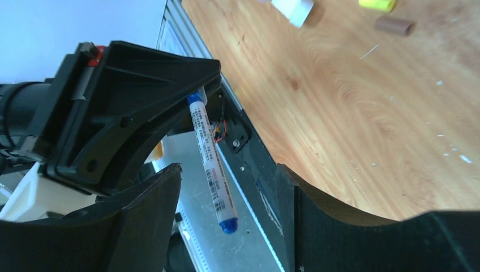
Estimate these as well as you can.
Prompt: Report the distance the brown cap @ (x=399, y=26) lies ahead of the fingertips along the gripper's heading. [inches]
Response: 5.7

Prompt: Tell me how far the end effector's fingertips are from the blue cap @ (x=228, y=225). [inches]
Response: 1.3

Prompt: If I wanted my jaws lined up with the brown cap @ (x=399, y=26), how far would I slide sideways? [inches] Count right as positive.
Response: 6.2

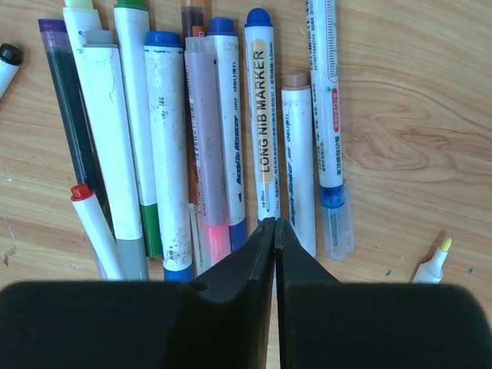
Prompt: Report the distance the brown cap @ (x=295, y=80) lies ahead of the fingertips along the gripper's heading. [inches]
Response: 1.7

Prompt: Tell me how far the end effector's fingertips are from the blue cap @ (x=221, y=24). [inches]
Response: 3.4

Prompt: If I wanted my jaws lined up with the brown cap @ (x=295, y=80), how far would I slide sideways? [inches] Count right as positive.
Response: 0.3

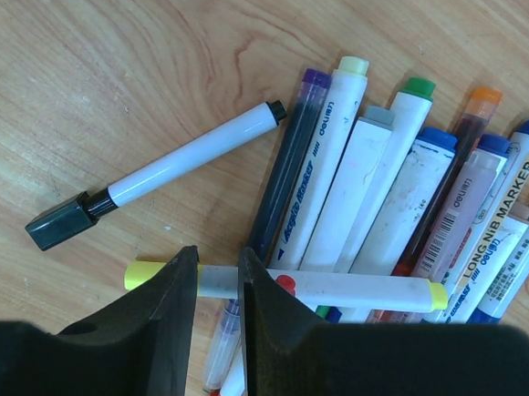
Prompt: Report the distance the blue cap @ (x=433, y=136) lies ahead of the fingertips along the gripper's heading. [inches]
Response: 1.3

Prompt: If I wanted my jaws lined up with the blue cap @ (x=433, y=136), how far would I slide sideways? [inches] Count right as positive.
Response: 3.2

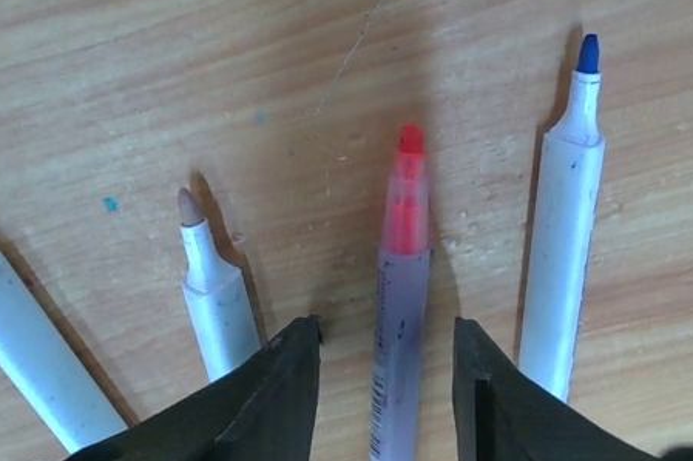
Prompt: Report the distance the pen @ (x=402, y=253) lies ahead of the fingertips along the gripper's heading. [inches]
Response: 0.3

